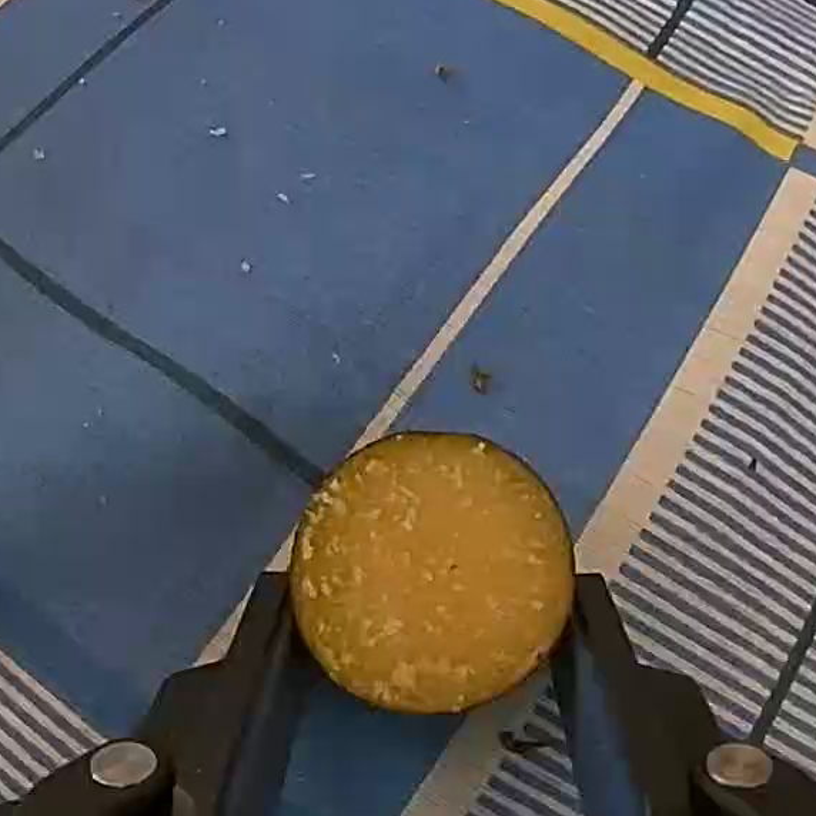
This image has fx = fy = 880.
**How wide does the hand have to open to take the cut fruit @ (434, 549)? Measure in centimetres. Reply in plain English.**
To fit around the cut fruit @ (434, 549), the fingers should spread 3.5 centimetres.

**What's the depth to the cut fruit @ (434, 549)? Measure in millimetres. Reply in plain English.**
The camera is separated from the cut fruit @ (434, 549) by 105 millimetres.

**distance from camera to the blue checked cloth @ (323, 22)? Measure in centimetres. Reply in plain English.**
Looking through the camera, the blue checked cloth @ (323, 22) is about 17.1 centimetres away.

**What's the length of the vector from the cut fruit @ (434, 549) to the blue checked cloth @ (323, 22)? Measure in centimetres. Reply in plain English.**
Taking depth into account, the cut fruit @ (434, 549) and the blue checked cloth @ (323, 22) are 11.7 centimetres apart.

